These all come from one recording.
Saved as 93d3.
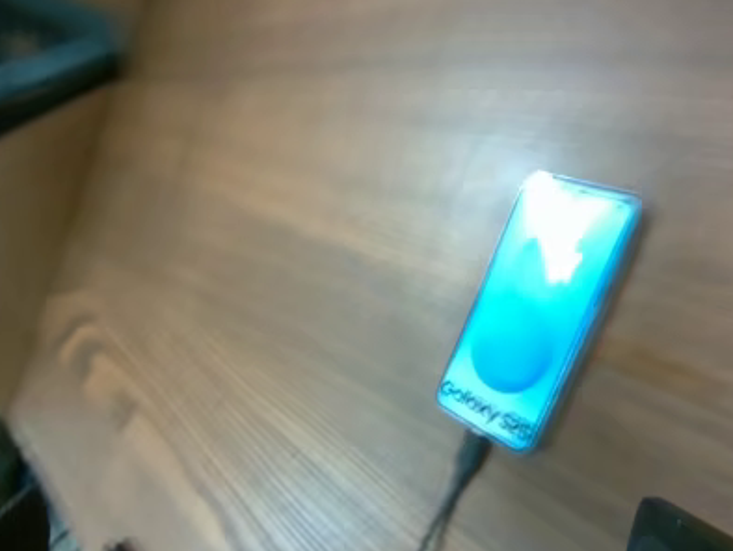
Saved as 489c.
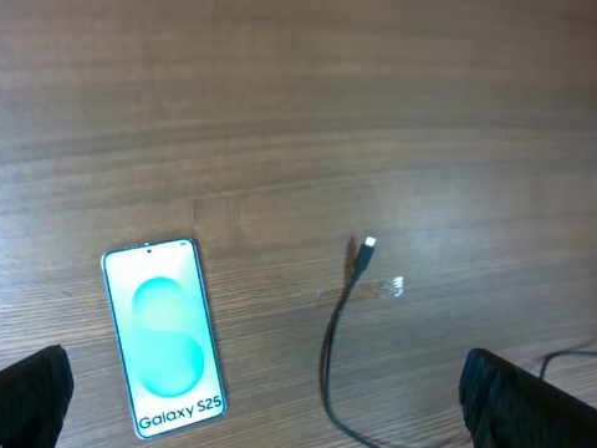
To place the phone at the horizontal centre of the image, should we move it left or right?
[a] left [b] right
b
